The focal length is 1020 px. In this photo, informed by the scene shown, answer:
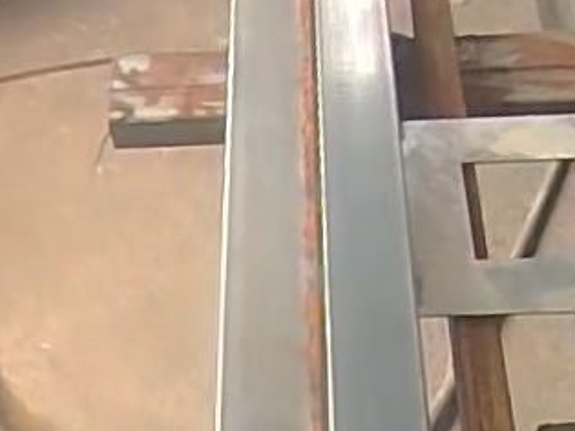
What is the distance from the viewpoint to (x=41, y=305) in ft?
4.607

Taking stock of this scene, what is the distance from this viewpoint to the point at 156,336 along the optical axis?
1338 millimetres

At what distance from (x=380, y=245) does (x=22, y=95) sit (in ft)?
4.105

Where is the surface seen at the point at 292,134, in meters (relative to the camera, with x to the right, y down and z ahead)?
(0.002, -0.039, 0.495)

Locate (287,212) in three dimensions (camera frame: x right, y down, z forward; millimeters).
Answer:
(0, -1, 469)

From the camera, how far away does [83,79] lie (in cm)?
161.0

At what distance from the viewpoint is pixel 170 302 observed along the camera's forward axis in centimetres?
137.8

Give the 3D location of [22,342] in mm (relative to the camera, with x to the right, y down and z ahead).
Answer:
(-357, 171, 1358)

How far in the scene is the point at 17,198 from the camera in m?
1.527

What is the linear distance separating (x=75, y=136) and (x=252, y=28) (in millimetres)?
1057

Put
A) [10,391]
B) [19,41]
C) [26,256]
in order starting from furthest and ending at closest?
[19,41], [26,256], [10,391]

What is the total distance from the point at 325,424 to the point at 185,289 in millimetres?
993

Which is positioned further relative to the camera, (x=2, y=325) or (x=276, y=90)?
(x=2, y=325)

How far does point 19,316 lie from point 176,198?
11.13 inches

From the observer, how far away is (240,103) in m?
0.506

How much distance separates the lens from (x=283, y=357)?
0.425 m

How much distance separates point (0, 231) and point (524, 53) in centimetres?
108.2

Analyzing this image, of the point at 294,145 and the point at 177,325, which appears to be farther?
the point at 177,325

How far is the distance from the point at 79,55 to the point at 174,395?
649 mm

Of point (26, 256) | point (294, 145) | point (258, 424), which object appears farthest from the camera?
point (26, 256)

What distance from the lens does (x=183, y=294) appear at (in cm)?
138.2

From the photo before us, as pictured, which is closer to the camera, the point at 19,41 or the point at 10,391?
the point at 10,391

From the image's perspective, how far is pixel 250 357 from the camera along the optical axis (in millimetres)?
427
